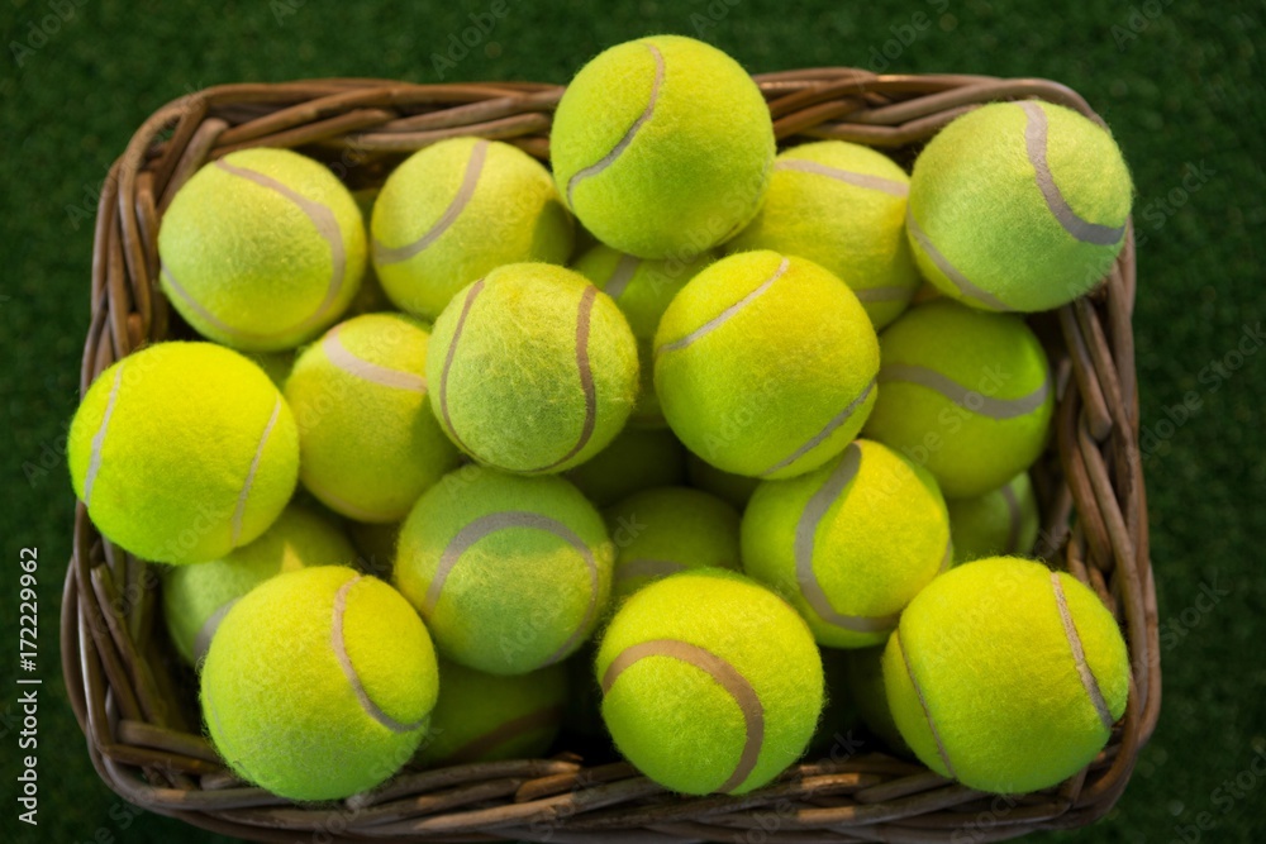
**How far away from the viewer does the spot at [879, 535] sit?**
43.6 centimeters

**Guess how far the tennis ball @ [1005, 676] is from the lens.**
41.3 centimeters

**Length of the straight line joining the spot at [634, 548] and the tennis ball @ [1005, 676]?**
12.2 centimeters

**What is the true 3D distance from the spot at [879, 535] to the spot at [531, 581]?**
10.3 centimeters

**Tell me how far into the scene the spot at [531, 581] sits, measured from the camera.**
43.1 centimeters

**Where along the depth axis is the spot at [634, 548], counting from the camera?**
46.9 centimeters

